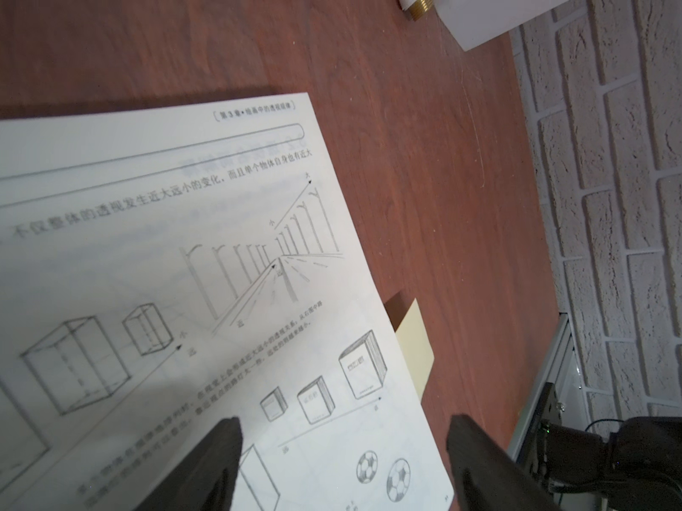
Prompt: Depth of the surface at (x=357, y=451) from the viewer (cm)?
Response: 15.5 cm.

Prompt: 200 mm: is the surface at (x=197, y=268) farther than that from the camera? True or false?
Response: false

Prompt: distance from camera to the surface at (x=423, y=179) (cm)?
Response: Maybe 24.5 cm.

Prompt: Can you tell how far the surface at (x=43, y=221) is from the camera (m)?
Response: Approximately 0.086 m.

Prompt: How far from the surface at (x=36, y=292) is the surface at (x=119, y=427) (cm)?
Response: Best guess: 4.6 cm.

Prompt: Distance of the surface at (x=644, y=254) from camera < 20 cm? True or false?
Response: false

